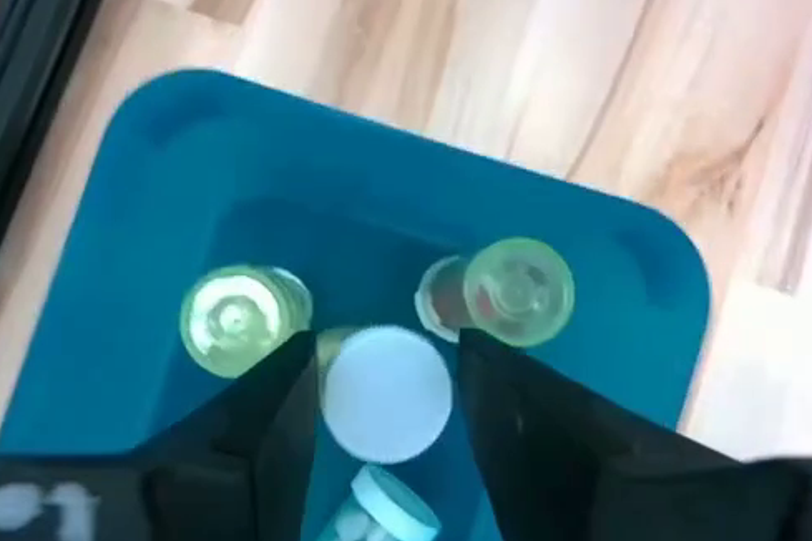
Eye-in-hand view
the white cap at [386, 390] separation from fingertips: 0.010 m
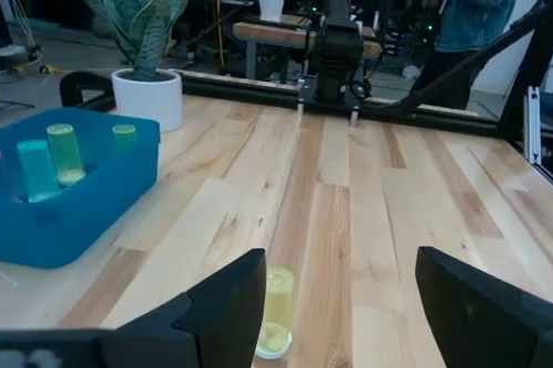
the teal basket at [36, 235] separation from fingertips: 0.259 m
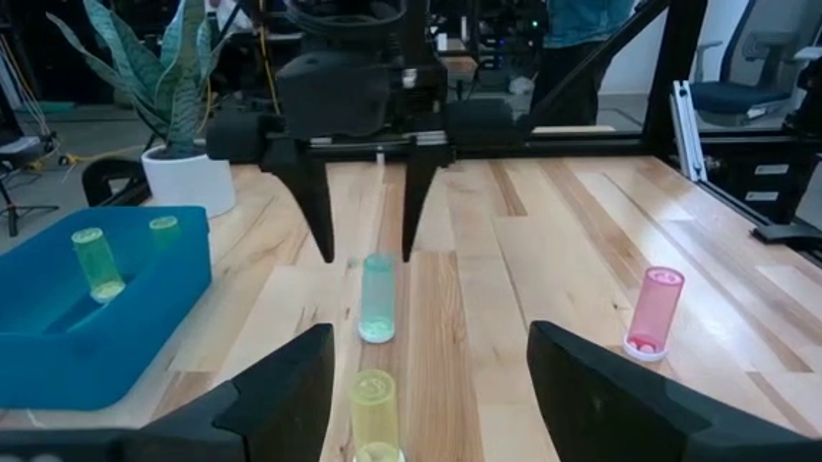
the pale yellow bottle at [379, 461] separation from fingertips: 0.153 m
